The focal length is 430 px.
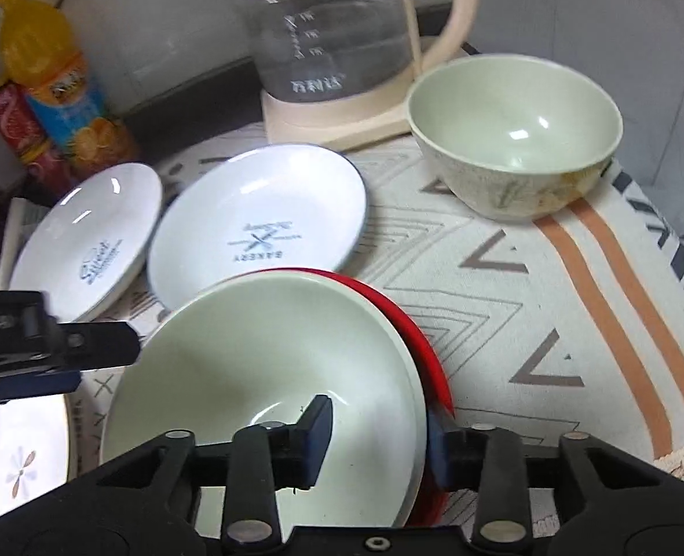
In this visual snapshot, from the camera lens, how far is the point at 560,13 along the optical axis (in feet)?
1.588

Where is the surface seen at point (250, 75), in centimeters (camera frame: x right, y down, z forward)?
(-11.0, -23.7, 45.8)

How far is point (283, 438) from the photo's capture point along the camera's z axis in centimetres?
9.5

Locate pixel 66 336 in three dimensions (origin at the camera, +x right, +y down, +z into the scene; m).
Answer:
(-0.088, 0.017, 0.116)

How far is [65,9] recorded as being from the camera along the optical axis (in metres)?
0.336

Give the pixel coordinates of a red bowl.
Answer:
(417, 339)

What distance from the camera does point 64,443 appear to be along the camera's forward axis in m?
0.231

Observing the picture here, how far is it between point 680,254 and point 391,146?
0.823 feet

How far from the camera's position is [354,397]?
0.176 meters

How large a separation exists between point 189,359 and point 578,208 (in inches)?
10.75

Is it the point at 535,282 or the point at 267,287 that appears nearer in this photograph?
the point at 267,287

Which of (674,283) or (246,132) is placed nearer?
(674,283)

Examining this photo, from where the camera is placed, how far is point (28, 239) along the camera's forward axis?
38.7 centimetres

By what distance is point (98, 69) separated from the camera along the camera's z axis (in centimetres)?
41.2

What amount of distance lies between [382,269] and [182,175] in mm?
249

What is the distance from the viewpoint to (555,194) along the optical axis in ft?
0.772

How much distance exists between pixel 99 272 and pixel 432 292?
0.305 m

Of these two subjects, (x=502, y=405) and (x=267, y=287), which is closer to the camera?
(x=267, y=287)

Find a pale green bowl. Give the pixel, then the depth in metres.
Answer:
(261, 362), 0.193 metres
